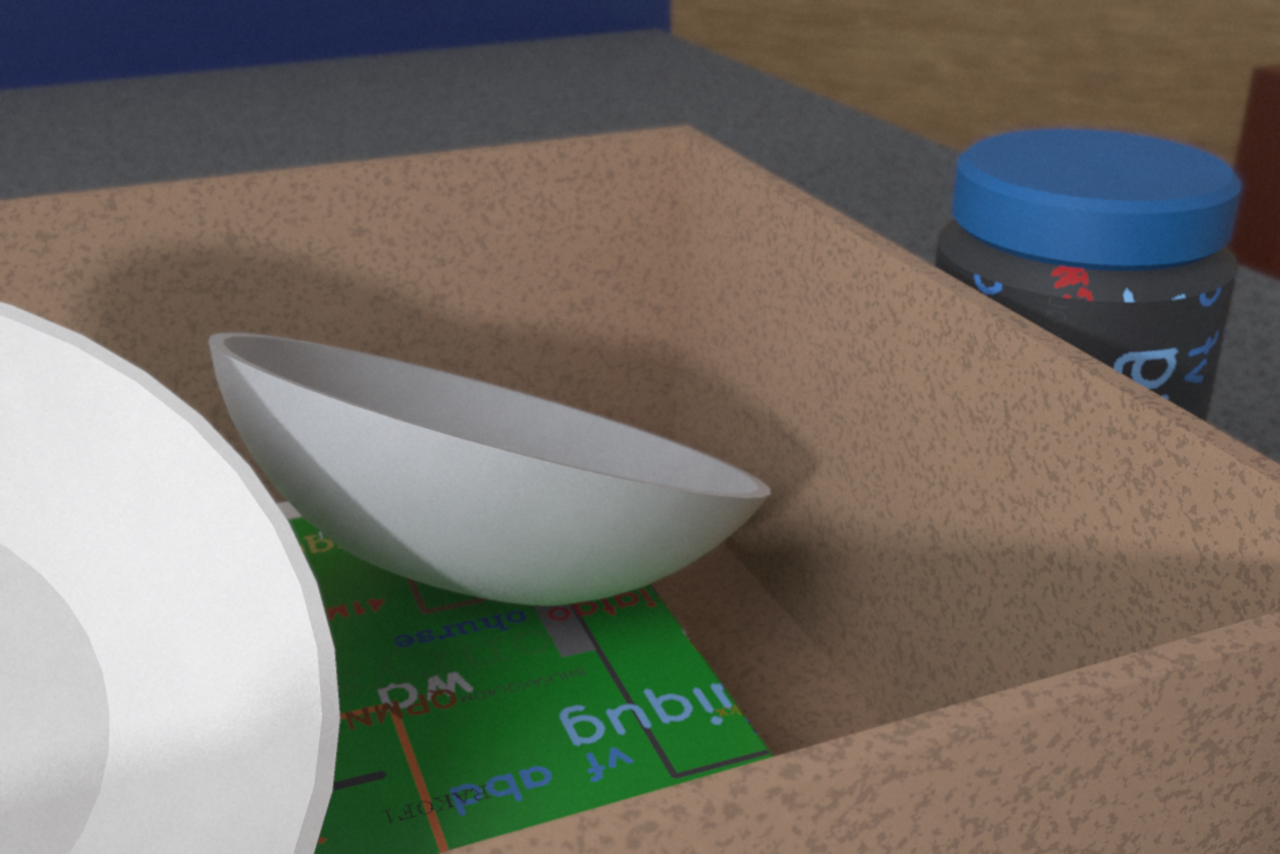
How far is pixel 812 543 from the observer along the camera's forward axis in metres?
0.365

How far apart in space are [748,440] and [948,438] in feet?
0.331

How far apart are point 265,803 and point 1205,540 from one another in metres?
0.158

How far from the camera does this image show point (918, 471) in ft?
1.016

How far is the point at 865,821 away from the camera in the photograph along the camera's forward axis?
0.526 feet

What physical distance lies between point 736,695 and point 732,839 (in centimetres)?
20.3

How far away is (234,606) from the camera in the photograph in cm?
24.0

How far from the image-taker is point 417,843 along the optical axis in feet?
0.850

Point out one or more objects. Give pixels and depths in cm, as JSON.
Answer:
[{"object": "bowl", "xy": [469, 486], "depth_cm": 25.9}]

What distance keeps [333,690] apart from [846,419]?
0.152 m

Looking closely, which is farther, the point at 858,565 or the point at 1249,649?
the point at 858,565

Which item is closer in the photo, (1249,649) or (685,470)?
(1249,649)

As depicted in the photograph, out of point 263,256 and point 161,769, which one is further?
point 263,256

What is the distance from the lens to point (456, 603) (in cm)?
32.9

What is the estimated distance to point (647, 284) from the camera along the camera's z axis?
415mm

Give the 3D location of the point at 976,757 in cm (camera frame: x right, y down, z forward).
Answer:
(3.9, 3.9, 16.3)

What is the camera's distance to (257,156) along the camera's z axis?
80.5cm

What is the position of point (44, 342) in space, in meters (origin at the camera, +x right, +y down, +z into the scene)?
(-0.105, -0.015, 0.245)
